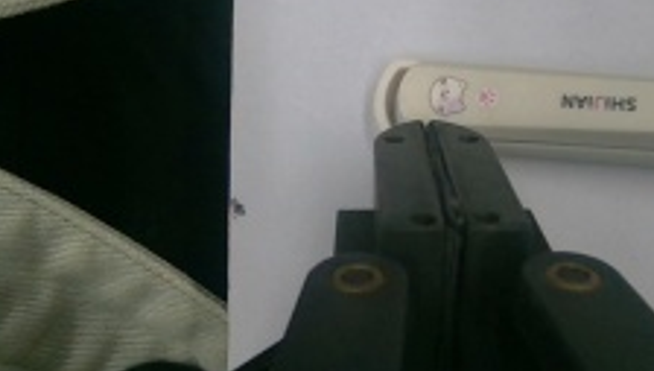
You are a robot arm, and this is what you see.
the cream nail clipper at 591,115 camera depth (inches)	4.3
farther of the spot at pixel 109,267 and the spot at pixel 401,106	spot at pixel 109,267
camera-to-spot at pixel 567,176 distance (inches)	4.4
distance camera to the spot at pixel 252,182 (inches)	4.8
